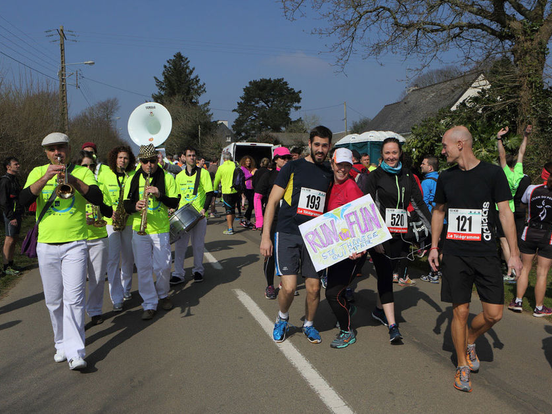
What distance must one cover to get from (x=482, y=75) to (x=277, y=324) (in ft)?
38.9

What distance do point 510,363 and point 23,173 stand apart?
24204mm

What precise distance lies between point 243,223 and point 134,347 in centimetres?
1072

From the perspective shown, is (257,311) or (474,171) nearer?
(474,171)

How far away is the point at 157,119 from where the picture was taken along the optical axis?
1095 centimetres

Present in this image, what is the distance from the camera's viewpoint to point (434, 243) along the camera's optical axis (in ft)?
15.1

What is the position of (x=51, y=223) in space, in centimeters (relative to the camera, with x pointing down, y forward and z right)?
(16, 481, -212)

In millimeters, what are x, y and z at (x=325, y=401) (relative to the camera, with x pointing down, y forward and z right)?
(1561, 3993, 398)

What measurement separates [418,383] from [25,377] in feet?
11.7

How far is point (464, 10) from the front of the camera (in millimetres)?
14453

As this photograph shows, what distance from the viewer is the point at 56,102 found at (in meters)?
32.0

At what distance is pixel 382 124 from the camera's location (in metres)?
43.0

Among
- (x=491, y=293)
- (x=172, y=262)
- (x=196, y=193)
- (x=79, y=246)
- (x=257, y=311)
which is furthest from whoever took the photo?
(x=172, y=262)

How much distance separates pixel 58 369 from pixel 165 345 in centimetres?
106

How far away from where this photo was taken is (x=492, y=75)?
13263 mm

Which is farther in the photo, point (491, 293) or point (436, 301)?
point (436, 301)

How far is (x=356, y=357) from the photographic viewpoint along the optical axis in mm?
4945

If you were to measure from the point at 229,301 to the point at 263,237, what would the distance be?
2.36m

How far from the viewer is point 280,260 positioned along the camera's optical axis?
16.9 feet

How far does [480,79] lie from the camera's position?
48.0 ft

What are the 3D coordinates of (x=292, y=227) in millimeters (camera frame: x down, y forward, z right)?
(214, 5153, 174)

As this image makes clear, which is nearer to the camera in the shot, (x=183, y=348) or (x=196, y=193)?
(x=183, y=348)

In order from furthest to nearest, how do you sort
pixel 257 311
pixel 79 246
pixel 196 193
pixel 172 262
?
pixel 172 262 → pixel 196 193 → pixel 257 311 → pixel 79 246
